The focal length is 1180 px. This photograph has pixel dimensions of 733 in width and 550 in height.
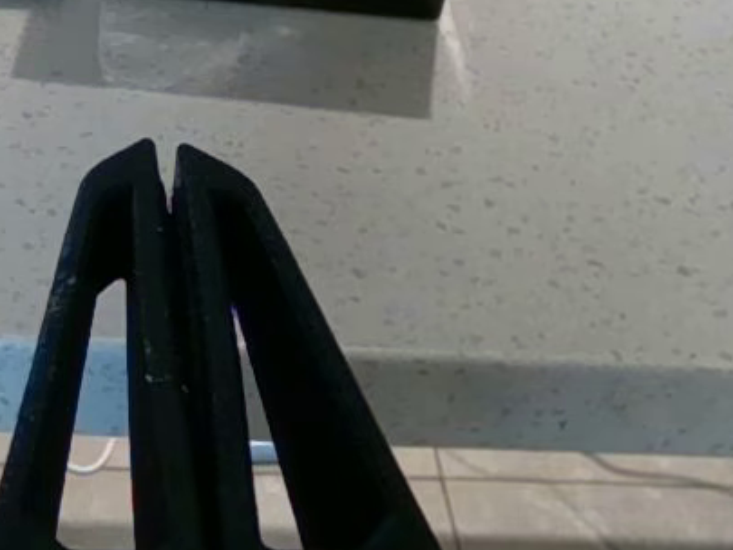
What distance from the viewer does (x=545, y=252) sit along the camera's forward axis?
37.7cm

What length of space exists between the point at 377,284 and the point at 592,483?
111.9 cm

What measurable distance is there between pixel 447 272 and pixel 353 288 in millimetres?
30

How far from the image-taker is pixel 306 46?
0.439 metres

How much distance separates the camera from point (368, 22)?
459mm

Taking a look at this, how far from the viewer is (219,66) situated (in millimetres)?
420

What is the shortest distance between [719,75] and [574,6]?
0.060m

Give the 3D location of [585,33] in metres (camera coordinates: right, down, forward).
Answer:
(0.078, -0.091, 0.475)

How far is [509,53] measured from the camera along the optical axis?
0.456 metres

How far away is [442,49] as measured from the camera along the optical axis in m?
0.452

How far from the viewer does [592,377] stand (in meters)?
0.347

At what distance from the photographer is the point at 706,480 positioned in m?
1.461

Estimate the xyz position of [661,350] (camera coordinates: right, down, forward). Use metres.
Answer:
(0.077, 0.020, 0.354)

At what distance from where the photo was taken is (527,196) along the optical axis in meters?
0.396

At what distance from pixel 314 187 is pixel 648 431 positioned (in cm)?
11.9

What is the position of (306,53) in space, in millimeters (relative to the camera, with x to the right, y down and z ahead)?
(-23, -81, 435)
